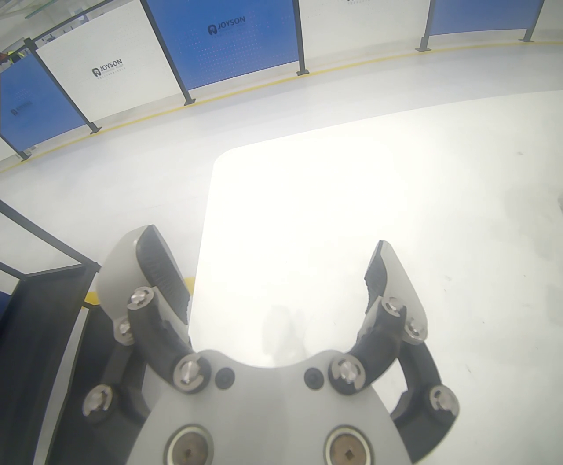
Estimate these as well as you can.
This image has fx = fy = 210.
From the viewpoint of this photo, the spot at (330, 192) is 0.3 m away.
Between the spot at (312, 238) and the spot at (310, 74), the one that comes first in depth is the spot at (312, 238).
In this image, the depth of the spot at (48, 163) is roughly 2.8 m.
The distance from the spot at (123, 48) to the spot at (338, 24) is 2.5 m.
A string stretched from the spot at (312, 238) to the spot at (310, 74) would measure 3.0 m.
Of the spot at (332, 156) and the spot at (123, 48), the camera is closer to the spot at (332, 156).
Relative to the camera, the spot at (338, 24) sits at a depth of 2.2 m.
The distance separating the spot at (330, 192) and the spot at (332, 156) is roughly 0.1 m.
